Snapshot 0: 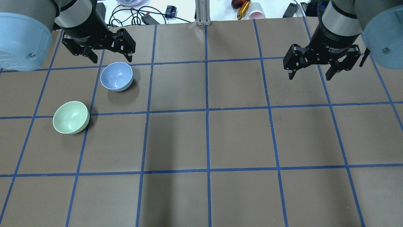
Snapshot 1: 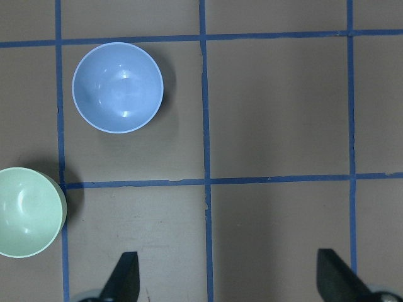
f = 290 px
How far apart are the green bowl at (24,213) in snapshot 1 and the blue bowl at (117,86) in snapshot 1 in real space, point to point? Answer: 0.259 m
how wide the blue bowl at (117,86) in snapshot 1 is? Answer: 0.136 m
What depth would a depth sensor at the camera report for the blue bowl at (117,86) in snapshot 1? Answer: 0.480 m
